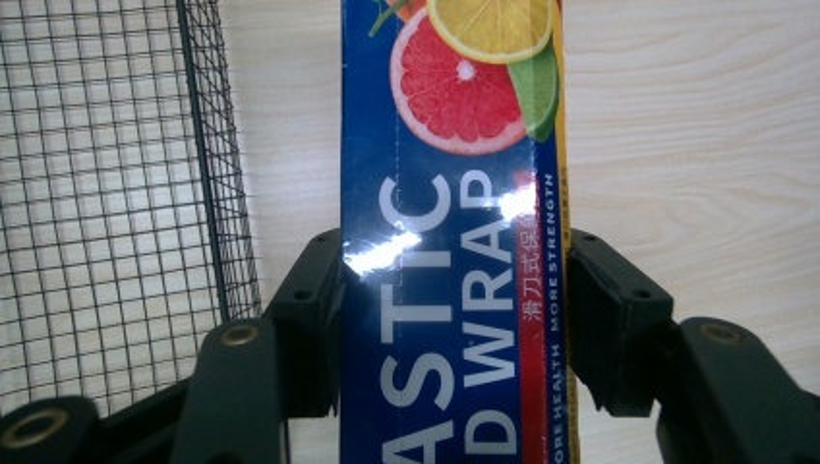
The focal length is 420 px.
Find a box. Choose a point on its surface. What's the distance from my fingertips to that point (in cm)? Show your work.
Where the fingertips would meet: at (446, 260), depth ≈ 11.4 cm
Box: at (459, 383), depth ≈ 8.1 cm
Forward = object depth − fingertip depth = 8.1 − 11.4 = -3.3 cm
Right of the fingertips ≈ 0.0 cm
Down from the fingertips ≈ 2.2 cm
Total distance = √(forward² + right² + down²) = √((-3.3)² + 0.0² + 2.2²) = 4.0 cm
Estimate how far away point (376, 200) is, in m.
0.085
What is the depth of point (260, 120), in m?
0.258
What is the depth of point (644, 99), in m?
0.293
